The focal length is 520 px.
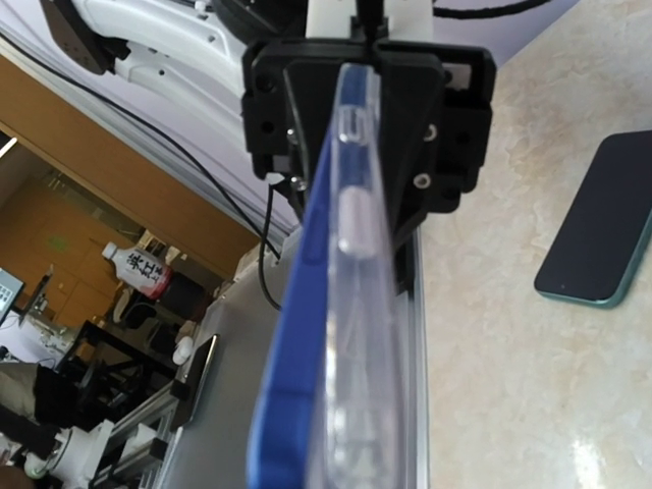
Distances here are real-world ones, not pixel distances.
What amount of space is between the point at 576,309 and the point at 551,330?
0.02m

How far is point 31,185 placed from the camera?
5087 millimetres

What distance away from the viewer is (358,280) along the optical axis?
8.2 centimetres

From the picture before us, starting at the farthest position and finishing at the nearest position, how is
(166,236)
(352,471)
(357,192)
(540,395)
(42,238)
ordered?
(42,238)
(166,236)
(540,395)
(357,192)
(352,471)

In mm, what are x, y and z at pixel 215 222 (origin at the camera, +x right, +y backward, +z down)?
(-347, -1686, -72)

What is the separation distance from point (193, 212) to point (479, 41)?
122.0 centimetres

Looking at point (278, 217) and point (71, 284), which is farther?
point (71, 284)

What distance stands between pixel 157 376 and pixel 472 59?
144.57 inches

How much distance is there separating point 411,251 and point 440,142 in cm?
33.2

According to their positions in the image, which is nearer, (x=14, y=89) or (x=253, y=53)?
(x=253, y=53)

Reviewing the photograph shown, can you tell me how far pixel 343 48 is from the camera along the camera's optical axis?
18.9 cm

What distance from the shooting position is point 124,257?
95.5 centimetres

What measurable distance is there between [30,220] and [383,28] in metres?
5.71

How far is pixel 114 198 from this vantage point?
1615 mm

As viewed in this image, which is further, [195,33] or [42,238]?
[42,238]

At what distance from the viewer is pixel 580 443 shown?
0.27 metres

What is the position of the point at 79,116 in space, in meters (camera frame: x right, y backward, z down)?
(-0.735, -1.475, -0.390)

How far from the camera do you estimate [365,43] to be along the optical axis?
0.20 m

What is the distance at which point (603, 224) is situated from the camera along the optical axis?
333 millimetres

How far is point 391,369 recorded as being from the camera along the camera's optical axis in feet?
0.23

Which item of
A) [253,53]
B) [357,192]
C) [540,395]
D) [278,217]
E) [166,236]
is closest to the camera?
[357,192]

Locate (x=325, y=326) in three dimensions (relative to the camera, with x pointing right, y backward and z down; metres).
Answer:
(0.001, -0.077, 0.012)

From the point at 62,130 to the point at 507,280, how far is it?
149.6 cm
